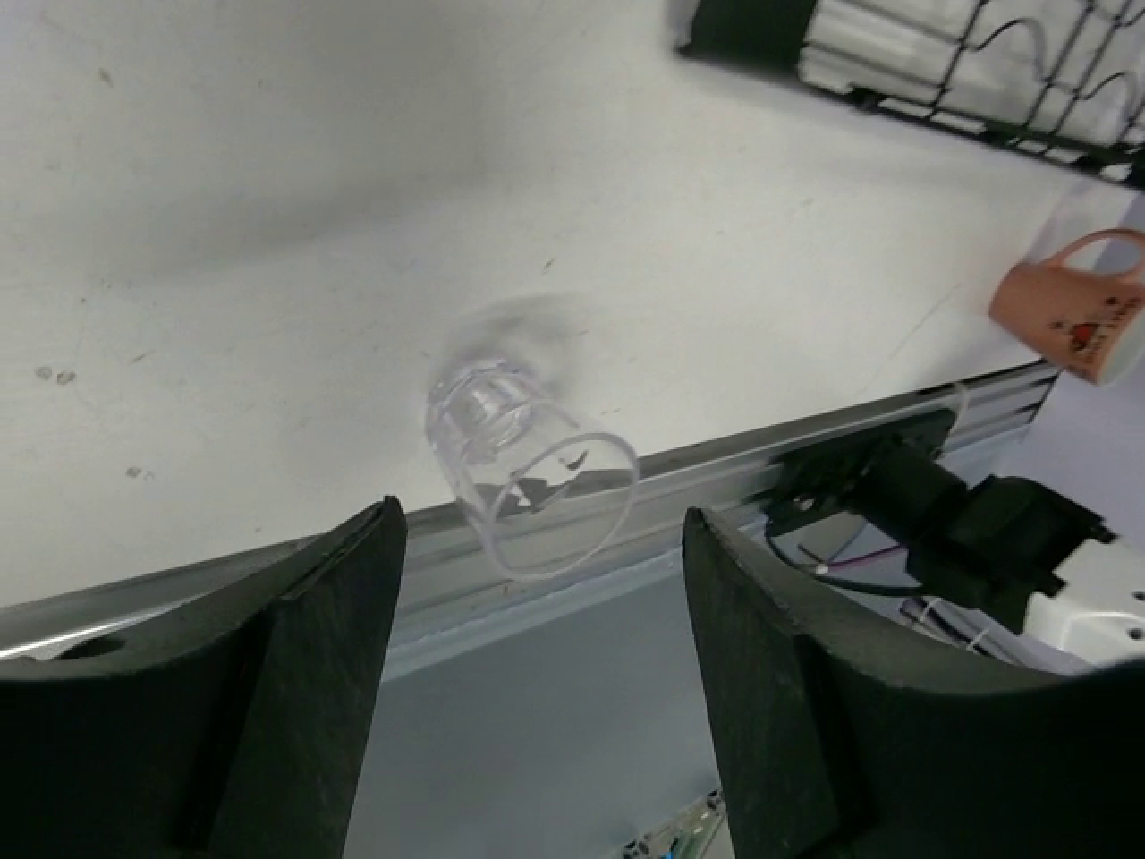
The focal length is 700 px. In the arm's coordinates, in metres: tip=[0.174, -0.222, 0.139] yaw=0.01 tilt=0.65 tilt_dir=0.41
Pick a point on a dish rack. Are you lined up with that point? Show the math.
Dish rack: pixel (1040, 79)
Where the gripper would land if it went straight down: (335, 297)
Offset right in the image ~ 0.361 m
Offset up in the image ~ 0.037 m
Image right, in the arm's axes = (cos(yaw), sin(yaw)) = (cos(0.01), sin(0.01)) = (1.000, 0.010)
Image up, in the arm's axes = (-sin(yaw), cos(yaw)) = (-0.010, 1.000)
Move = offset right * image right + offset up * image up = 0.361 * (1.000, 0.010) + 0.037 * (-0.010, 1.000) = (0.361, 0.041) m
Goal = tip + move = (0.174, -0.222) + (0.361, 0.041) = (0.535, -0.181) m
Distance to move = sqrt(0.361**2 + 0.041**2) = 0.363 m
Lined up (within 0.02 m)? 0.363 >= 0.02, so no
